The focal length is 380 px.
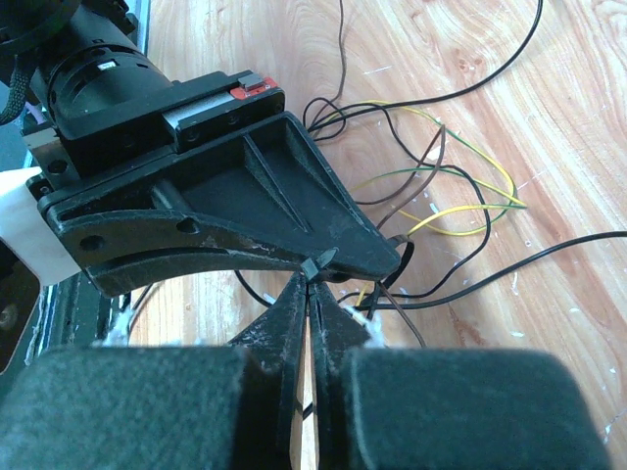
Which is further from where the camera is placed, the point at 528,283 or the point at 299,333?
the point at 528,283

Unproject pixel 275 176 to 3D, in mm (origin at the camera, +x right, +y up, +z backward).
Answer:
(-13, 21, -146)

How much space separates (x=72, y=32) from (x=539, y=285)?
254 millimetres

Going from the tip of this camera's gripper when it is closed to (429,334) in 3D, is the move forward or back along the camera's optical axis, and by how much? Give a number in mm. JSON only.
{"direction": "forward", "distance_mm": 52}

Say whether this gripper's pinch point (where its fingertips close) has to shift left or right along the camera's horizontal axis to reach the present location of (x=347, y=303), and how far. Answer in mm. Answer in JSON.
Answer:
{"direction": "right", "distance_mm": 28}

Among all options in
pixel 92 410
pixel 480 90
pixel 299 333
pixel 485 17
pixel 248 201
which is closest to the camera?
pixel 92 410

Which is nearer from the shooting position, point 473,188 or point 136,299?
point 473,188

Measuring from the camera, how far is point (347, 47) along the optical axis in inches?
12.57

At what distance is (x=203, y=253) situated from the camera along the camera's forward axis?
148 mm

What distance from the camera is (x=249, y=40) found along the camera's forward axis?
363 mm

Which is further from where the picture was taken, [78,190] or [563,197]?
[563,197]

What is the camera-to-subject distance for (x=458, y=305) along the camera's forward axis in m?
0.20

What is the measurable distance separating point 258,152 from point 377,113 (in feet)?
0.53

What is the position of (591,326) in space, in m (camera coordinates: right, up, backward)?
(0.135, -0.046, -0.182)

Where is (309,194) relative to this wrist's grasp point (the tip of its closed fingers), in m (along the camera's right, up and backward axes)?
(0.006, 0.034, -0.001)

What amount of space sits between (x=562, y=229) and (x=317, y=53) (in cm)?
23.5

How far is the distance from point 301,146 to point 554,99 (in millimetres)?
189

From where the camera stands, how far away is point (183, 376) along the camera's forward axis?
0.03 metres

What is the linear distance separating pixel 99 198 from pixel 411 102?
0.722 feet

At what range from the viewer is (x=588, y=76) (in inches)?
9.58

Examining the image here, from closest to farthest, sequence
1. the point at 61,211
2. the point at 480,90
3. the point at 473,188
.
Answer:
1. the point at 61,211
2. the point at 473,188
3. the point at 480,90

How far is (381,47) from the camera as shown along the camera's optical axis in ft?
1.01

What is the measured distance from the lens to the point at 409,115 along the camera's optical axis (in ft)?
0.89

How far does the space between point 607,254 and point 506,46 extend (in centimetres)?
16.6

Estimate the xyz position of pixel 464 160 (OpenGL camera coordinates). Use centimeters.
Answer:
(9.8, 4.6, -24.1)

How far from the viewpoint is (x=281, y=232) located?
0.14 m

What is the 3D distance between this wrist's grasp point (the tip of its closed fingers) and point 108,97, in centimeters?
10.5
